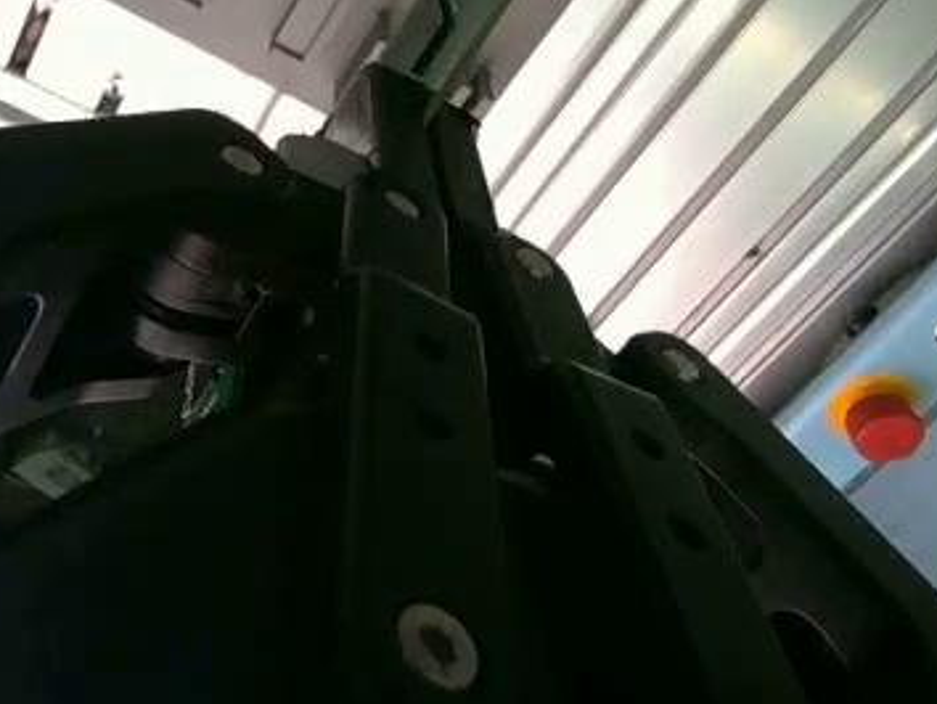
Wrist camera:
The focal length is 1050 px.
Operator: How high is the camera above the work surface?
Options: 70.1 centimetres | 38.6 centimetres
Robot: 38.6 centimetres
